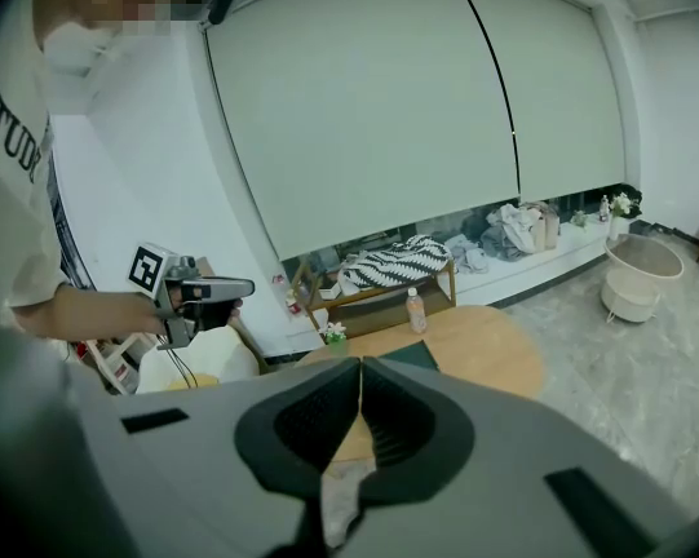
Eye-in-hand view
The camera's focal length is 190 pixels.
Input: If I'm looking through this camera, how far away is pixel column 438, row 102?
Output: 0.803 m
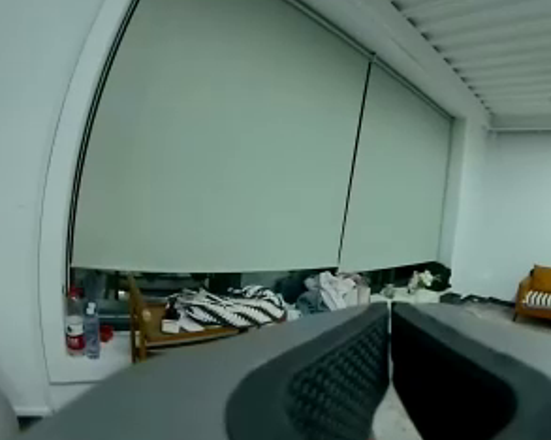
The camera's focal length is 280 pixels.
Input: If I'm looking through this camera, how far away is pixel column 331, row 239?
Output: 2.251 m
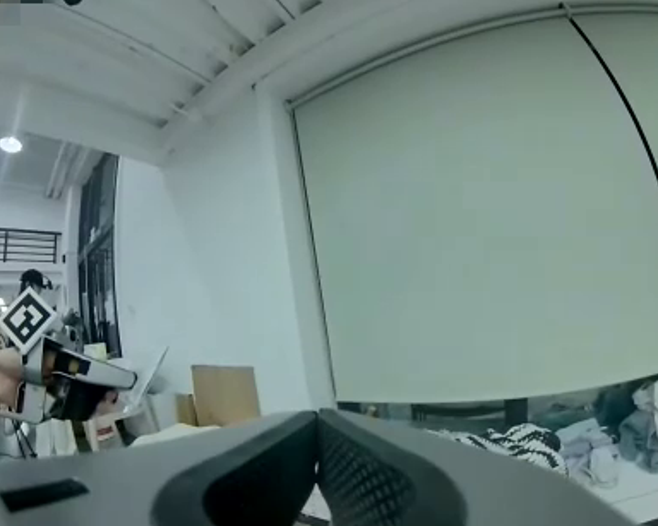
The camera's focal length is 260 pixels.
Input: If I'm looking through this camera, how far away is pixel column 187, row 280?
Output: 1.670 m
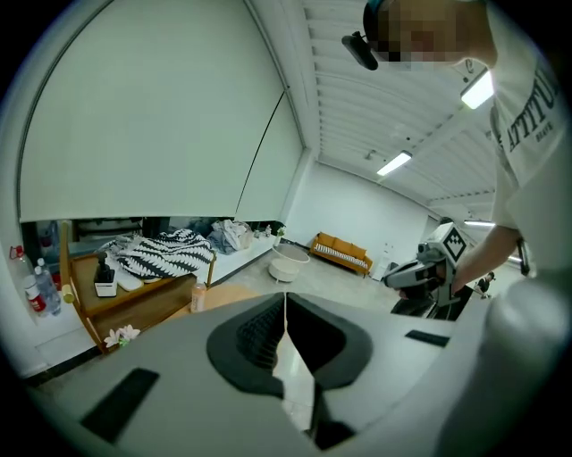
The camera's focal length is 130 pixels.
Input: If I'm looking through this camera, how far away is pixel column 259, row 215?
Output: 2.250 m
